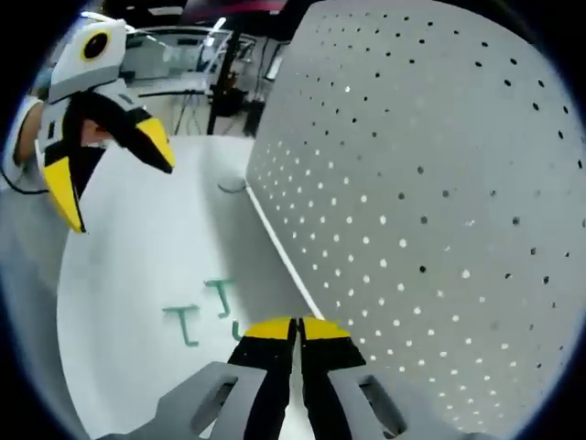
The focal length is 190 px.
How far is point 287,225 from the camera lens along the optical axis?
266 mm

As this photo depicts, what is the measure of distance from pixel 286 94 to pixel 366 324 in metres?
0.31

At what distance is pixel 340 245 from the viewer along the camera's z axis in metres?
0.19

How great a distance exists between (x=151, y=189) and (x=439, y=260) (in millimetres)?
408

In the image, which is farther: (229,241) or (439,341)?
(229,241)

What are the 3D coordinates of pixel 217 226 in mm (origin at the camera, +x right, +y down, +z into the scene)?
(-120, 1, 278)

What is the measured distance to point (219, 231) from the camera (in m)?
0.27

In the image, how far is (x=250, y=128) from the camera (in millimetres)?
2450

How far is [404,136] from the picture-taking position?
120mm

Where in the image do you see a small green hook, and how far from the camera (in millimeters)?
(235, 331), 184 millimeters

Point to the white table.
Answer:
(128, 302)

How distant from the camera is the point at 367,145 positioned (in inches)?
5.88

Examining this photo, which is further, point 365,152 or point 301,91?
point 301,91

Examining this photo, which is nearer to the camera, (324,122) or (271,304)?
(324,122)

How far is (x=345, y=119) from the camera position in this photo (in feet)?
0.53

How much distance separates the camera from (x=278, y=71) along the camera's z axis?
0.24m

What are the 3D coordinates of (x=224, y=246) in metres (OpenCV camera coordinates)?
(-0.100, 0.028, 0.259)

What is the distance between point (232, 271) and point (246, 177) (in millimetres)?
204

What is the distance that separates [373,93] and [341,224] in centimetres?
12.9
